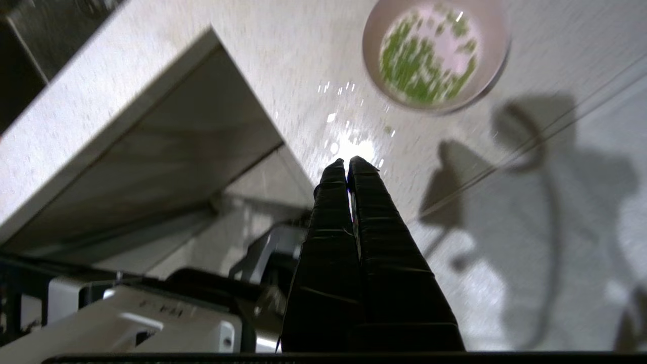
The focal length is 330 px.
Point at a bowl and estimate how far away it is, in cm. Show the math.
Position in the image: (436, 41)
Edge pixels: (364, 56), (505, 56)
Size in the image = 505 - 364 = 141 px
Real size ~ 13.0 cm
Distance from the camera = focal length * real size / size in the image = 330 * 13.0 / 141 = 30.4 cm
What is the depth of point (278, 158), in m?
1.21
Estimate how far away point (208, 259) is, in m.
1.42
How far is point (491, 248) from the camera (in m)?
0.32
